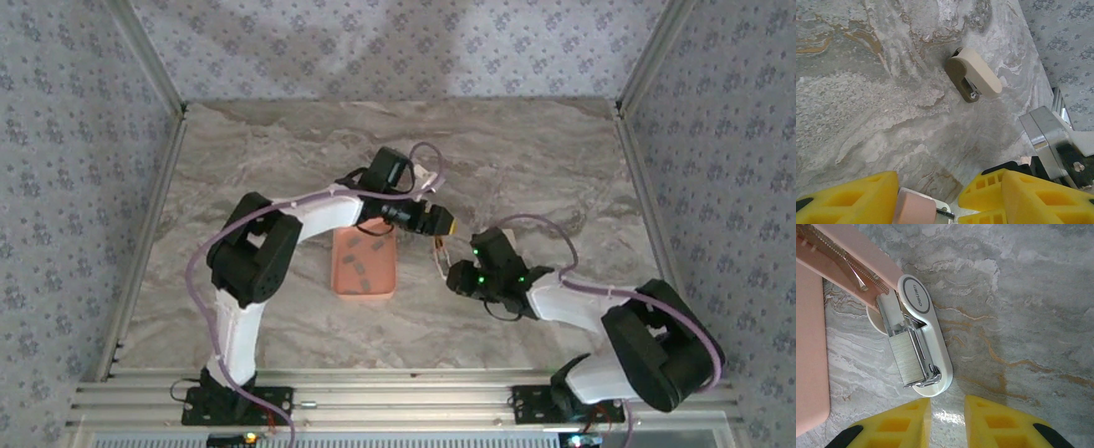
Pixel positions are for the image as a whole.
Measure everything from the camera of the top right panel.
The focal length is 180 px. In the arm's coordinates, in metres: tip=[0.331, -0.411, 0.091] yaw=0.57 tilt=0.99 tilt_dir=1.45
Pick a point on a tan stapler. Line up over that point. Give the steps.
Tan stapler: at (975, 75)
Spot straight below the gripper: (885, 173)
Gap right in the picture ≈ 0.075 m
Gap up in the picture ≈ 0.098 m
Picture right, in the arm's axes = (cos(yaw), sin(yaw)) = (cos(0.57), sin(0.57)) = (0.842, 0.540)
Picture up, in the arm's axes = (-sin(yaw), cos(yaw)) = (-0.540, 0.842)
Move = gap right × picture right + gap up × picture up = 0.075 × (0.842, 0.540) + 0.098 × (-0.540, 0.842) = (0.010, 0.123) m
New position = tip + move = (0.331, -0.411) + (0.010, 0.123) = (0.341, -0.288) m
Length of the move = √(0.010² + 0.123²) = 0.123 m
Lined up before moving (within 0.02 m)? 0.123 ≥ 0.02, so no
